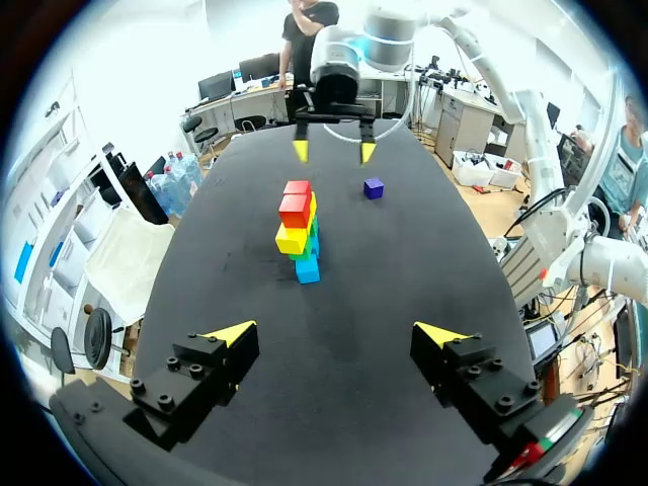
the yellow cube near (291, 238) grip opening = 4 centimeters.
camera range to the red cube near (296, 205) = 25 centimeters.
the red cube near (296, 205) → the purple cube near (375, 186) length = 21 centimeters.
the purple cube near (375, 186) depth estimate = 40 centimeters.
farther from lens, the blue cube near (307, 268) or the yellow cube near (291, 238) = The blue cube.
